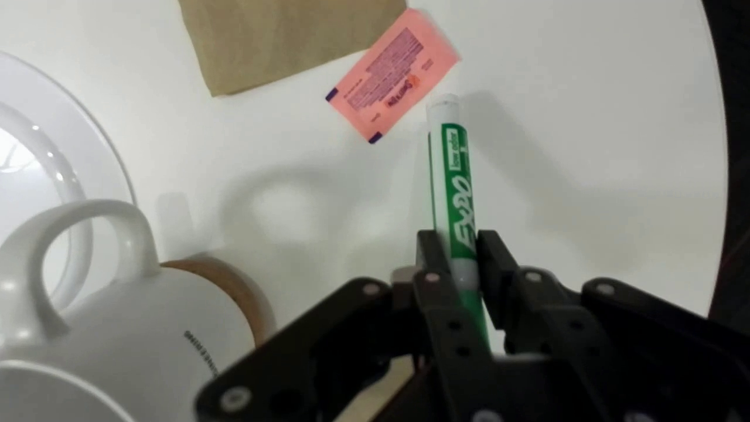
Q1. If every pixel's y were replaced by height minus y, which side would the mug land on, left or right?
A1. left

Q2. To approach the mug from the side away from the pink packet located at (410, 59), do I come in from the right or left, in the camera view?
A2. left

Q3. If the pink packet located at (410, 59) is ranked as more distant from the camera than the mug, is that ranking wrong or correct?
A3. correct

Q4. If a ripple spread out evenly in all directions from the camera, which object would it pass second, the pink packet located at (410, 59) or the mug?
A4. the pink packet

